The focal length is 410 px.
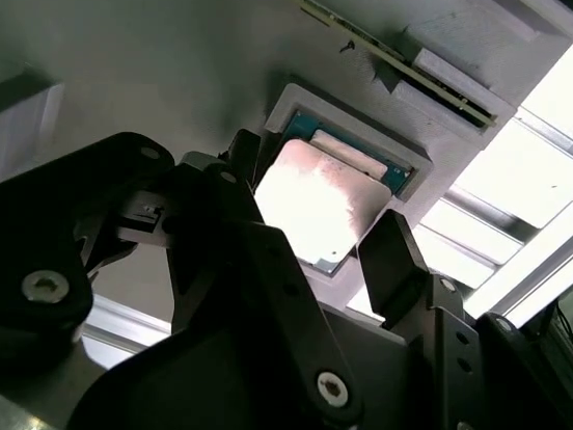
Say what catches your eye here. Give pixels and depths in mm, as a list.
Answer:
- cpu (322, 202): 147 mm

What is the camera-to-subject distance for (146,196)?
4.07 inches

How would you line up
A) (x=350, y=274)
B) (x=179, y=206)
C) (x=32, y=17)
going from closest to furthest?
(x=179, y=206) → (x=32, y=17) → (x=350, y=274)

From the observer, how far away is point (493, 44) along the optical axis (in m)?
0.130

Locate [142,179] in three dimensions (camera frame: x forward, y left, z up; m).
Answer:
(0.099, 0.035, 0.009)

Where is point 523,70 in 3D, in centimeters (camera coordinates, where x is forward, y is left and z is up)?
(13.4, -7.9, 4.8)

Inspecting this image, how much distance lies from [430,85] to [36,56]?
0.128 m

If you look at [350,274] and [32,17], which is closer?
[32,17]

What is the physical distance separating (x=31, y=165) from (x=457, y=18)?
15.9cm

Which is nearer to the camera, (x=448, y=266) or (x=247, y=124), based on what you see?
(x=247, y=124)

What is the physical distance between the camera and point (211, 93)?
0.143m

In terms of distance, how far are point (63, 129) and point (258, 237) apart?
0.338ft

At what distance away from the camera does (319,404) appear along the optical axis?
2.41 inches

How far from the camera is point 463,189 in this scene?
0.166 m

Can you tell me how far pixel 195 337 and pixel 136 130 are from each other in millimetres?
101

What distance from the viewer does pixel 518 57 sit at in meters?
0.132

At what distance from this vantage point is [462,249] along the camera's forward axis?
18.4 centimetres

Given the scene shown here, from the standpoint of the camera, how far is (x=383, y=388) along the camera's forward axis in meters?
0.079
